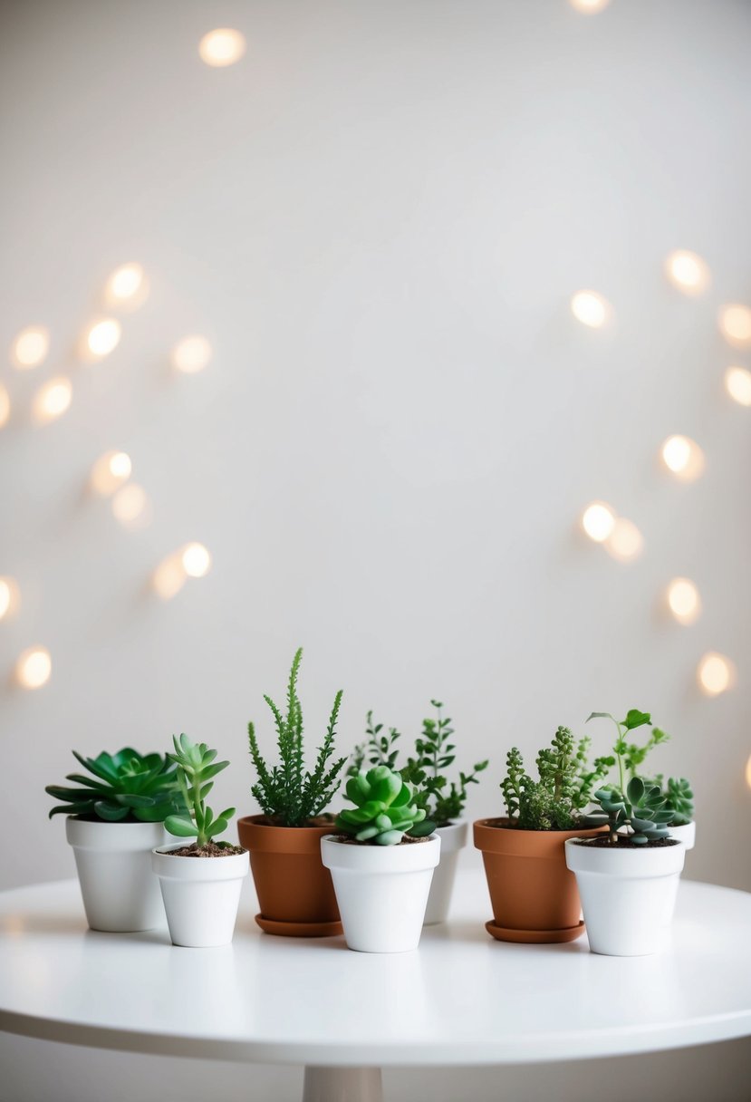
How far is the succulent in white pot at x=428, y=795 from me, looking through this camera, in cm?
125.6 cm
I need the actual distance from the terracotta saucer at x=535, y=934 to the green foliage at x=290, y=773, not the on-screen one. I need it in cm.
21.8 cm
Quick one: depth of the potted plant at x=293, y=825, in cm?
123.9 cm
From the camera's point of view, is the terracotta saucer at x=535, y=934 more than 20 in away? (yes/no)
yes
